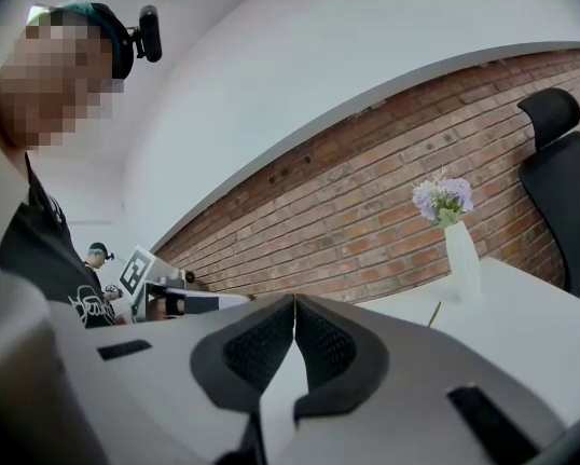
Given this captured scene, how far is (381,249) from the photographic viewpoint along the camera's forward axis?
55.3cm

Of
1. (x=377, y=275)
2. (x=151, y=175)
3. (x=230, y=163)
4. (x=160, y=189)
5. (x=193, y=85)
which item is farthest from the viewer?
(x=151, y=175)

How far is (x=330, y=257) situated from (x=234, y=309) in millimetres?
598

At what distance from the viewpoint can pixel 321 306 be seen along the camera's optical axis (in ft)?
0.308

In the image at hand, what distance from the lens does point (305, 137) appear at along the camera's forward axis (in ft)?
1.874

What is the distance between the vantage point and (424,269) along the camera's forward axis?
48.4cm

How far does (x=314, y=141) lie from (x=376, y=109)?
0.961 feet

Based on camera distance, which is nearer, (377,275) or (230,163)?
(377,275)

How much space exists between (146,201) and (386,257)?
191.2 cm

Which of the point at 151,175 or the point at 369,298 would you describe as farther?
the point at 151,175

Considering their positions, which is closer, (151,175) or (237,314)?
(237,314)

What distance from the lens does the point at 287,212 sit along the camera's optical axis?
72.3cm

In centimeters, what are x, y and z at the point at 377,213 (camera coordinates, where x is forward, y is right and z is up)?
(54.6, 32.1, 6.6)

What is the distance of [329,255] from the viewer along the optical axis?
65.1 centimetres

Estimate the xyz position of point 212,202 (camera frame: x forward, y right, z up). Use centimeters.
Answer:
(87.5, -44.3, 16.7)

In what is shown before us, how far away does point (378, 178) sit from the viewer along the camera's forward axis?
530 mm

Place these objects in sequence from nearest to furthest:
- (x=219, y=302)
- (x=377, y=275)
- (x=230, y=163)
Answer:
(x=219, y=302) → (x=377, y=275) → (x=230, y=163)

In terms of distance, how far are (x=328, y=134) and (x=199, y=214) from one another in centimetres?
94.8

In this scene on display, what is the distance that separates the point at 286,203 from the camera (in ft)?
2.367

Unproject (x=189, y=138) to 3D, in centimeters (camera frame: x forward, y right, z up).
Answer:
(82.6, -63.8, 57.0)

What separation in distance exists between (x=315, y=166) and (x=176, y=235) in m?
1.289

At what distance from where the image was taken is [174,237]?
128.0 cm

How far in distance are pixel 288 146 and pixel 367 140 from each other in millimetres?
313
